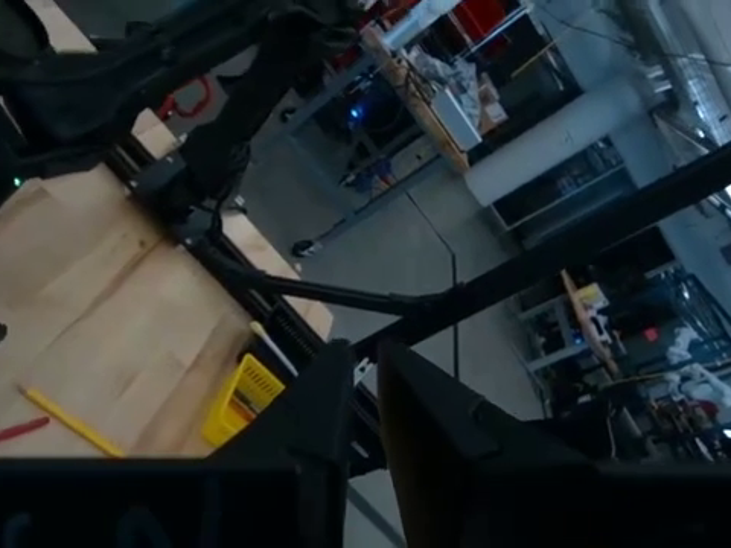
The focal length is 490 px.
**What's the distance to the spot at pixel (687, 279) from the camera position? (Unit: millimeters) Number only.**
5377

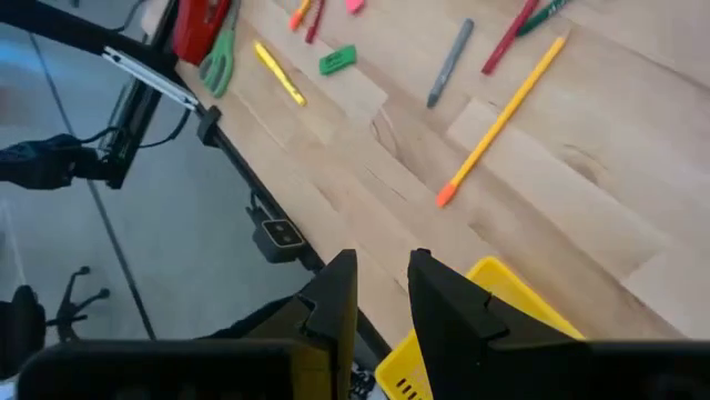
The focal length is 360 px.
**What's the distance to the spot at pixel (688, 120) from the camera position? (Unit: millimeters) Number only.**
251

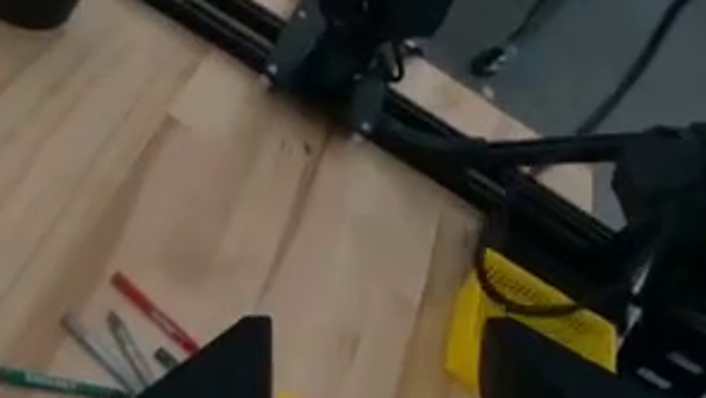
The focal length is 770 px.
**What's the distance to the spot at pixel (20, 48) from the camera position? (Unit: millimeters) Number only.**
631

